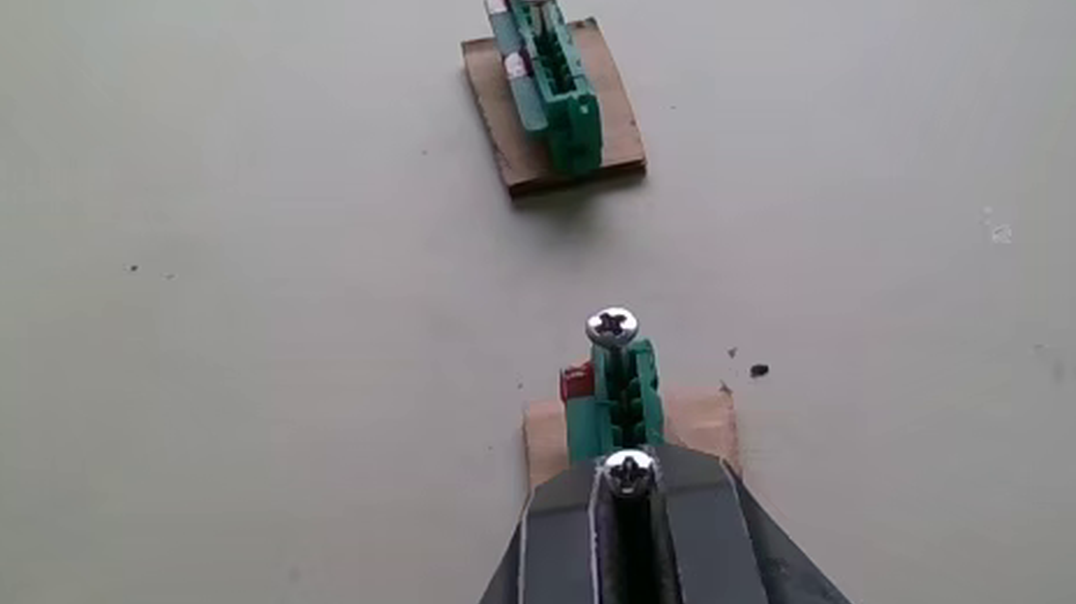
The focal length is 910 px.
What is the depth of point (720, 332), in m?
0.14
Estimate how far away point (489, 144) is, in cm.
16.1
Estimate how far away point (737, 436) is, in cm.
12.5
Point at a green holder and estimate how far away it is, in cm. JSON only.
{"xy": [616, 399], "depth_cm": 10.7}
